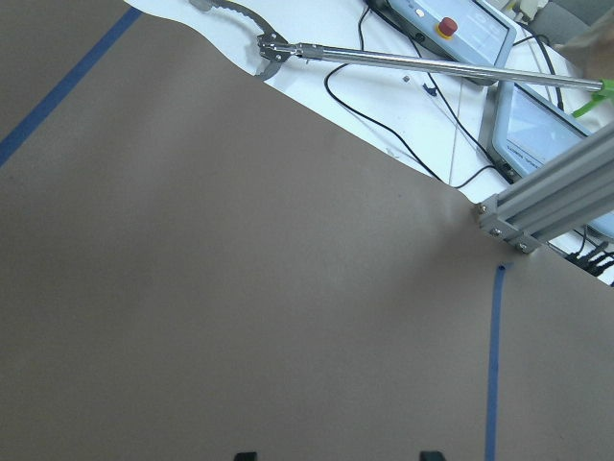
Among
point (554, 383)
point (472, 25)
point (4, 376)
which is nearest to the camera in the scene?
point (4, 376)

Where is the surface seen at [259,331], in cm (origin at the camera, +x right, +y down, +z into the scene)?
(-3.3, 6.8, 30.8)

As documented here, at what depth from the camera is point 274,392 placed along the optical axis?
0.968 ft

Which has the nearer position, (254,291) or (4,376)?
(4,376)

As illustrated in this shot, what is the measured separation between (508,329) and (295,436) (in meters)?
0.239

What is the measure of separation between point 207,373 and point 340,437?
0.330ft

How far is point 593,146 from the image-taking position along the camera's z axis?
363 mm

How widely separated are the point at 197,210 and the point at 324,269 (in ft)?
0.355

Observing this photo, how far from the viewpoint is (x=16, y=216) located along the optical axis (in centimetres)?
27.0

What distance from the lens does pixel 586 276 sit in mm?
510

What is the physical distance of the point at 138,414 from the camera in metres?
0.255

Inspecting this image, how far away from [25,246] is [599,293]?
0.560 metres

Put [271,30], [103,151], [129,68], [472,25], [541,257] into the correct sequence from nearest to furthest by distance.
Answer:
[103,151] → [129,68] → [541,257] → [271,30] → [472,25]

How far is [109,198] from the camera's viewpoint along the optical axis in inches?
11.81

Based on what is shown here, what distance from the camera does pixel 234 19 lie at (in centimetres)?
56.6

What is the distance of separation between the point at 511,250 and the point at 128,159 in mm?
380

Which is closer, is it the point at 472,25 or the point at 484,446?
the point at 484,446

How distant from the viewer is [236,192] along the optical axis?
1.137 feet

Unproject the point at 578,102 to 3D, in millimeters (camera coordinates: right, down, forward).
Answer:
(558, -270, 917)

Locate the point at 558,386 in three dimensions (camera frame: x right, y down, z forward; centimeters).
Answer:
(23.5, 14.4, 41.7)

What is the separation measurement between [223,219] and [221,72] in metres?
0.144

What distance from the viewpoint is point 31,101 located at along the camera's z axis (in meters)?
0.304
